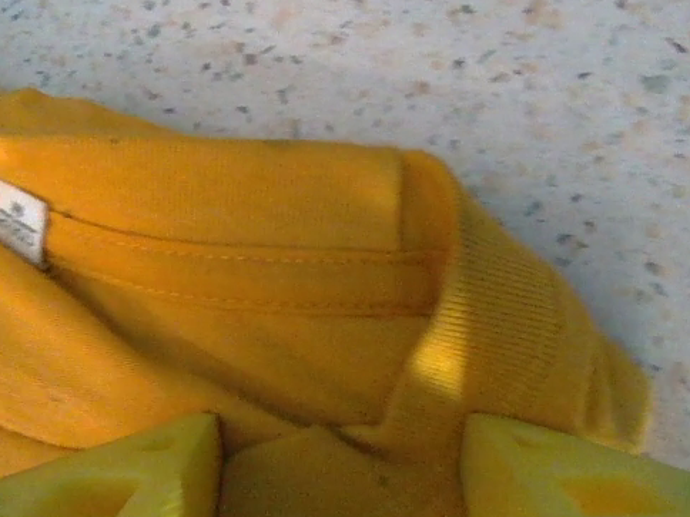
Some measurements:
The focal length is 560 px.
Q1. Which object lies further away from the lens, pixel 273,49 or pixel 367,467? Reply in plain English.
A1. Looks like pixel 273,49.

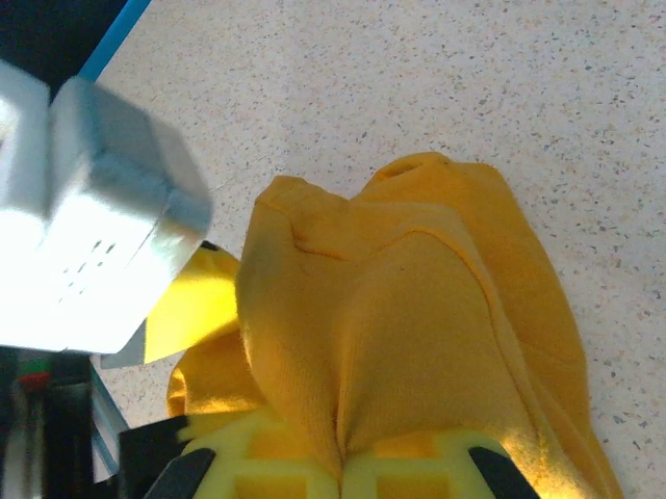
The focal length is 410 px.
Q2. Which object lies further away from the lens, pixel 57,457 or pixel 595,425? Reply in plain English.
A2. Looks like pixel 595,425.

